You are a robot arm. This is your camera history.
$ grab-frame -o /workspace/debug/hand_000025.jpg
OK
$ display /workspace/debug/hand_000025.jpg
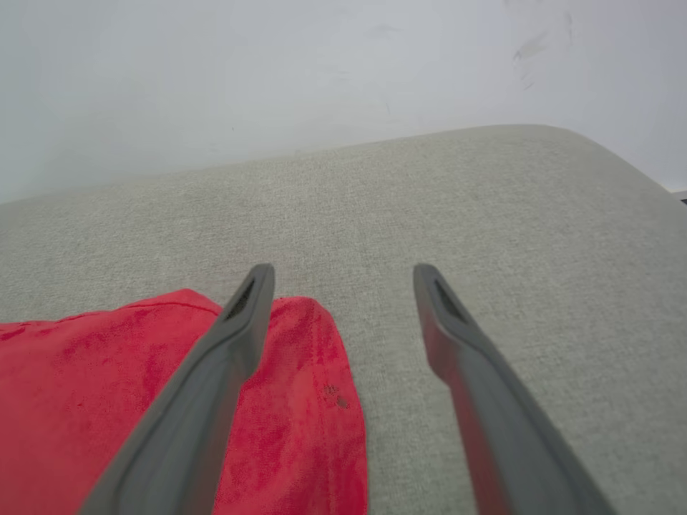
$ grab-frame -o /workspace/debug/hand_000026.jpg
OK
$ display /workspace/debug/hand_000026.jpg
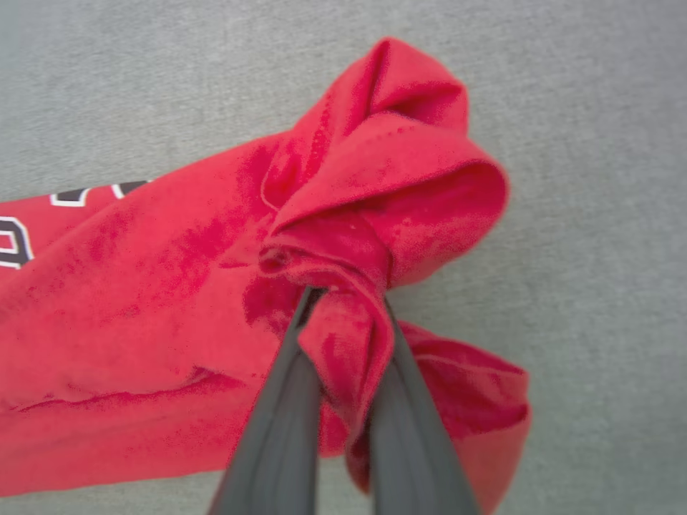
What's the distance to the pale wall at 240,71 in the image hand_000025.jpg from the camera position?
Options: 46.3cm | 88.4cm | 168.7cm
46.3cm
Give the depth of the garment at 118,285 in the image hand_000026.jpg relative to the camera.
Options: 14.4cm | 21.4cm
14.4cm
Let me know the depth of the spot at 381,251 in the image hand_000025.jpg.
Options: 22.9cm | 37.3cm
22.9cm
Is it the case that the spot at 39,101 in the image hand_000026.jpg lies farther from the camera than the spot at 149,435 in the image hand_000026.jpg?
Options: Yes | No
Yes
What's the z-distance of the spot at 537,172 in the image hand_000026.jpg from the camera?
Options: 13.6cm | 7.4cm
13.6cm
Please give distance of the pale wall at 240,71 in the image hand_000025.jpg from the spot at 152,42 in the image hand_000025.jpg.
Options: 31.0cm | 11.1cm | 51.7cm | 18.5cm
11.1cm
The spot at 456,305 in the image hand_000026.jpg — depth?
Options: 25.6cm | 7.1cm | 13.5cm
13.5cm
